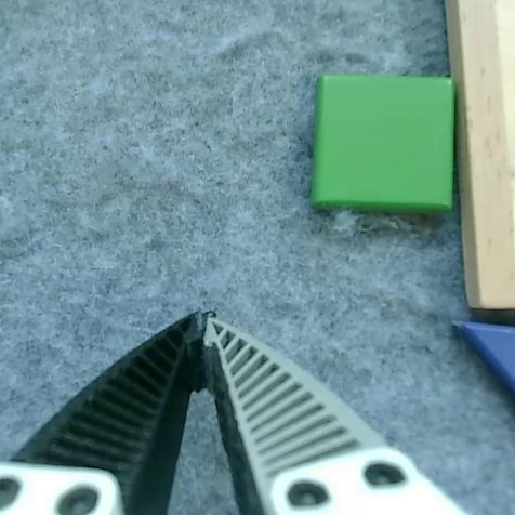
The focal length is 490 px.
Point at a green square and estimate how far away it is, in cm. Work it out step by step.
Position in the image: (383, 157)
Opposite edges: (314, 141), (452, 146)
Size in pixels = sqrt((452 - 314)^2 + (146 - 141)^2) = 138 px
Real size ≈ 3.4 cm
Depth = focal length * real size / size in pixels = 490 * 3.4 / 138 = 12.1 cm
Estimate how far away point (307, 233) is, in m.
0.131
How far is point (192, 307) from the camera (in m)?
0.132
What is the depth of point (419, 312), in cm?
12.8
